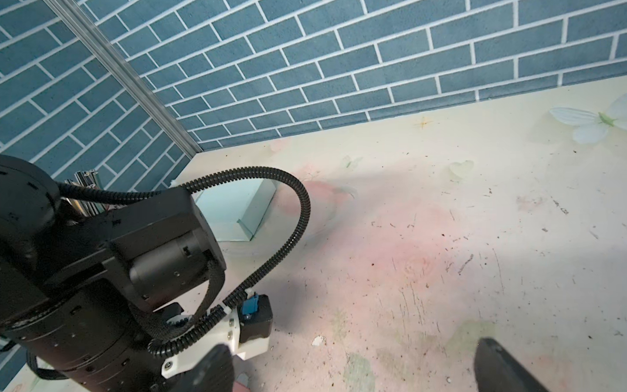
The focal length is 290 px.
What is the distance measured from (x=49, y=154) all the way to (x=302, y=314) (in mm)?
648

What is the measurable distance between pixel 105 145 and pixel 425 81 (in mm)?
744

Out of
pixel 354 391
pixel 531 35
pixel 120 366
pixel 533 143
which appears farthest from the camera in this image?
pixel 531 35

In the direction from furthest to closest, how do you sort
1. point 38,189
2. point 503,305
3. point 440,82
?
1. point 440,82
2. point 503,305
3. point 38,189

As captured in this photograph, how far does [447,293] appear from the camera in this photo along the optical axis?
30.7 centimetres

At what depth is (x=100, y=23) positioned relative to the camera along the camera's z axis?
2.364ft

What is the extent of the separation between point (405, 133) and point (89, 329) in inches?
18.60

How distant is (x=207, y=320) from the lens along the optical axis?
25.7 cm

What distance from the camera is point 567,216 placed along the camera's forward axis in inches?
11.53

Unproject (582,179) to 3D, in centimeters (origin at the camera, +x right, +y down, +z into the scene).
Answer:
(31.8, -1.9, 30.9)

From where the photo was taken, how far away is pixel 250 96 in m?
0.72

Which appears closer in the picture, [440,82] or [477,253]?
[477,253]

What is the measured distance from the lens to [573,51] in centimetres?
39.7

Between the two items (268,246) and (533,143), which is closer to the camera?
(533,143)

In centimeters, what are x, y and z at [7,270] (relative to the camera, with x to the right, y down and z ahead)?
(-14.9, 3.4, 16.8)

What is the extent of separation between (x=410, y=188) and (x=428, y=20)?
257mm

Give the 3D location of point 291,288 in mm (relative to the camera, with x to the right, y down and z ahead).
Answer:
(-27, 119, 415)

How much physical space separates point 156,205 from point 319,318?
22.7 cm

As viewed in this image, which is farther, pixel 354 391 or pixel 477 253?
pixel 477 253

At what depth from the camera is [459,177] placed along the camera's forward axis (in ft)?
1.30

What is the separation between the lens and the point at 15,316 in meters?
0.18

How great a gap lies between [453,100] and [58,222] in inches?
22.13

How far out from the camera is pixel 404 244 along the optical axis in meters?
0.37
